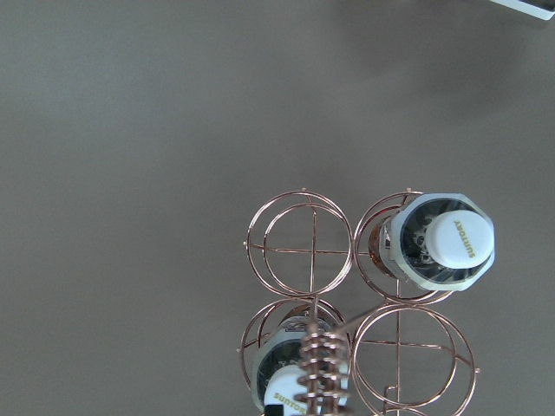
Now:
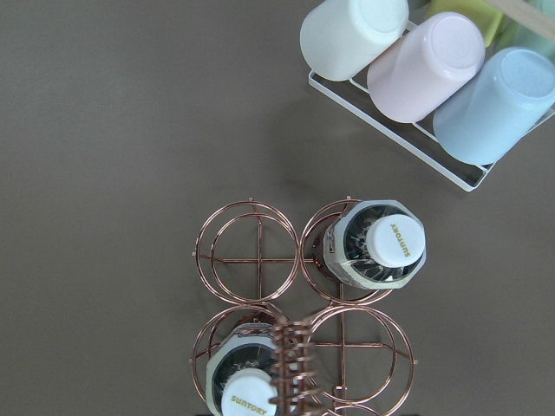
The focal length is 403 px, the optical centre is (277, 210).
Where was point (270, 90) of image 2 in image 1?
out of view
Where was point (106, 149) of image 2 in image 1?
[197, 50]
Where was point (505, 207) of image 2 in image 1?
out of view
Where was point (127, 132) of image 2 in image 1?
[212, 29]
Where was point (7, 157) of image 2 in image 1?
[112, 80]
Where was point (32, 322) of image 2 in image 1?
[180, 212]
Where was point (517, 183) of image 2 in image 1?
out of view
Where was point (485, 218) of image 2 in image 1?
out of view
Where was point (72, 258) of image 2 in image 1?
[197, 152]
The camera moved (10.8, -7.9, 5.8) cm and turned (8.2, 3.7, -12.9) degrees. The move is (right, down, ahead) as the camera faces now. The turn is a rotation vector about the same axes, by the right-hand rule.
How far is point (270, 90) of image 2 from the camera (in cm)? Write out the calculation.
In image 1: out of view, so can't triangulate
Depth by eye ≈ 48.5 cm
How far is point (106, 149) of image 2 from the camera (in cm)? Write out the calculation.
In image 1: (197, 50)
Lens distortion: small
Corrected for the turn = (197, 50) rotated by (-8.2, -3.7, 12.9) degrees = (205, 96)
Disparity in x = 205 − 106 = 99 px
Pixels from centre = 205 − 277 = -72 px
Depth = (focal length × move right − pixels from centre × move ahead) ÷ disparity = (403 × 10.8 − (-72) × 5.8) ÷ 99 = (4352.4 − (-417.6)) ÷ 99 = 4770 ÷ 99 = 48.2 cm
